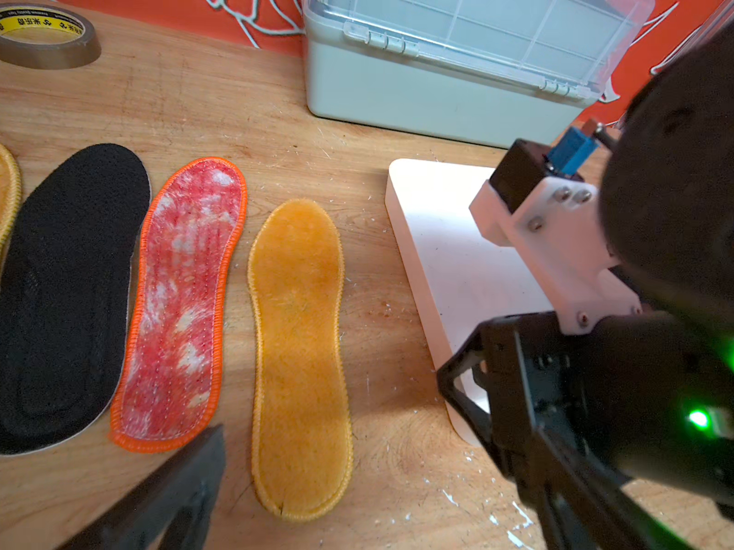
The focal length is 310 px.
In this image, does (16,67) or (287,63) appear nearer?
(16,67)

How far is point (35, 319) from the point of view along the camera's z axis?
0.194m

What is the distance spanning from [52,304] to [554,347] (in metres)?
0.289

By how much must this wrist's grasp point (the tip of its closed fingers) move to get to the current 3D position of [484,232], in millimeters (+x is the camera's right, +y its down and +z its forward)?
(66, -71, 80)

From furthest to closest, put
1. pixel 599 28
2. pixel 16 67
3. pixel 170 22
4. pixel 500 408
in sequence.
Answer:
pixel 170 22 > pixel 599 28 > pixel 16 67 > pixel 500 408

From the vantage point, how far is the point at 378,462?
204 mm

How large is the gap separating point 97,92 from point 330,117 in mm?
246

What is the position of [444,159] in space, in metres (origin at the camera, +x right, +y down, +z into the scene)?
(0.107, -0.150, 0.419)

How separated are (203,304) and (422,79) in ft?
1.095

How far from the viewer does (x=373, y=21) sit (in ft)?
1.032

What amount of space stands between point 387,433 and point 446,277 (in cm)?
14.9

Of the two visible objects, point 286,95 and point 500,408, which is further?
point 286,95

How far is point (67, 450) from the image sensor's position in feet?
0.556

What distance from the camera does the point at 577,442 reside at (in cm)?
11.8

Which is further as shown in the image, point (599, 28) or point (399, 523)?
point (599, 28)

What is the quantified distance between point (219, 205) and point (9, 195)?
0.142 meters

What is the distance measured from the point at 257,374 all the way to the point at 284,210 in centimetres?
14.5

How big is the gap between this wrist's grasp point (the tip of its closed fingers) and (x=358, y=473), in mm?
123

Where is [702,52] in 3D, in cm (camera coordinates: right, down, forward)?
(6.9, -4.3, 6.0)

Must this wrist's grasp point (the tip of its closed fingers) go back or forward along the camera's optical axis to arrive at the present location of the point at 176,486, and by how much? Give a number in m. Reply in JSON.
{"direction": "back", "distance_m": 0.021}

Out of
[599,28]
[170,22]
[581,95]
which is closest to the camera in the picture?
[599,28]

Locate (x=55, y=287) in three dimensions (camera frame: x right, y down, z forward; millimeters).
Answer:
(-206, 7, 208)

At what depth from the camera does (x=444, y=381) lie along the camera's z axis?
0.197 m

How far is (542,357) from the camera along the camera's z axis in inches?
4.97

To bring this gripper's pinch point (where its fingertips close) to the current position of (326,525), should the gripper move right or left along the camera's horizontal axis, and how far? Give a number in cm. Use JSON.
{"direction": "left", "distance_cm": 2.5}

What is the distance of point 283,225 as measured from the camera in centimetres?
28.3

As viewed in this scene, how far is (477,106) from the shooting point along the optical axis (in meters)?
0.405
